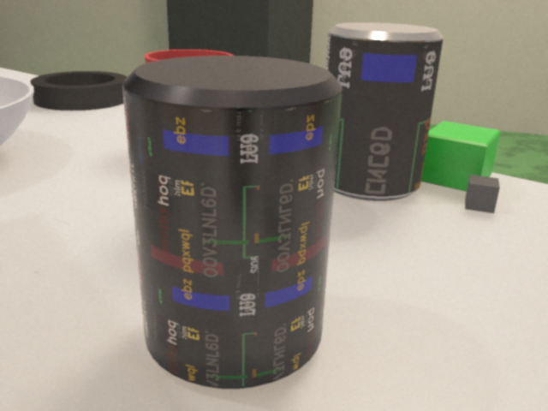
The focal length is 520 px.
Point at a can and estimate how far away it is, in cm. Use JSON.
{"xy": [232, 212], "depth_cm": 15.9}
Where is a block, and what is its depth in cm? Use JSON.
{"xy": [459, 154], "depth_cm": 37.1}
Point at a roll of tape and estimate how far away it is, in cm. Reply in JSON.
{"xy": [78, 94], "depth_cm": 54.9}
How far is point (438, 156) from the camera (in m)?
0.379
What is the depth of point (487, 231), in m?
0.320
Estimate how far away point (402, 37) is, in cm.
31.2
